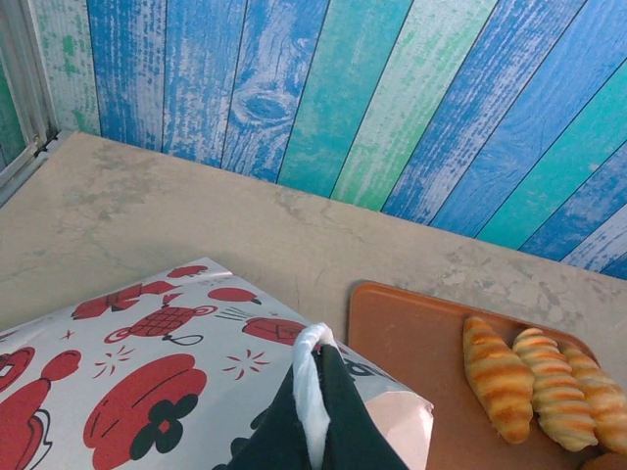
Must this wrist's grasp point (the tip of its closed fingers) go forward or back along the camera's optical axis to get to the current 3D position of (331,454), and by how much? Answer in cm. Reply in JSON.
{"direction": "back", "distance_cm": 4.2}

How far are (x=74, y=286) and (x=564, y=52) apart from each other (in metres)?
0.651

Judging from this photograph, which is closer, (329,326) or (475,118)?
(329,326)

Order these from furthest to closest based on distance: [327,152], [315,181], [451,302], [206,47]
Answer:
[315,181] → [327,152] → [451,302] → [206,47]

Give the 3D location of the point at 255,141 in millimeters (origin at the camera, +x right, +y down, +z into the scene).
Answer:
(-93, -146, 595)

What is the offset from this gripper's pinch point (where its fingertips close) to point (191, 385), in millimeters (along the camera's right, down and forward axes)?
(-61, 40, 91)

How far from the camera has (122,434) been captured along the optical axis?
164mm

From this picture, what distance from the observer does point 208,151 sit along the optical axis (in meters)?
0.609

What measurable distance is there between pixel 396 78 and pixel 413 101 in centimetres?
4.3

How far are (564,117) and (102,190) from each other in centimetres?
65.3

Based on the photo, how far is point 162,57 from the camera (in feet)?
1.678

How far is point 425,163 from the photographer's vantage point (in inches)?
23.90

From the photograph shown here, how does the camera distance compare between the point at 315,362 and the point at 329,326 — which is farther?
the point at 329,326

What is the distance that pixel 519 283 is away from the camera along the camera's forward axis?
63.4 cm

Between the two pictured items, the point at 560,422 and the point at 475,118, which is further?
the point at 475,118

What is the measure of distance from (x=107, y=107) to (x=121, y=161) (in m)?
0.086

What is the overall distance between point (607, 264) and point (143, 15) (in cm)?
89.8

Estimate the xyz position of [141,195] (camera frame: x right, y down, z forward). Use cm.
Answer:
(-24.0, -5.5, 52.6)

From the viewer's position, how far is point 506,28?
0.466m

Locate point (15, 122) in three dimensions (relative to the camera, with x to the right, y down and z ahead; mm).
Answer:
(-425, -160, 535)

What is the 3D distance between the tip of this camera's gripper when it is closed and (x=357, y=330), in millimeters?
394

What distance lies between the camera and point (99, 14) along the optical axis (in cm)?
47.6

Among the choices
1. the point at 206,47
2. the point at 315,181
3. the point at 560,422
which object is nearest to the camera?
the point at 560,422

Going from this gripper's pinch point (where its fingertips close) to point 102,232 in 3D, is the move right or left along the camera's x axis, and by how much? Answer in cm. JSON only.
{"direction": "left", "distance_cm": 26.3}

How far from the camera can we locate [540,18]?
455 mm

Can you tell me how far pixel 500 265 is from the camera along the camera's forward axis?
651 millimetres

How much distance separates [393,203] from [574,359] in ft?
1.137
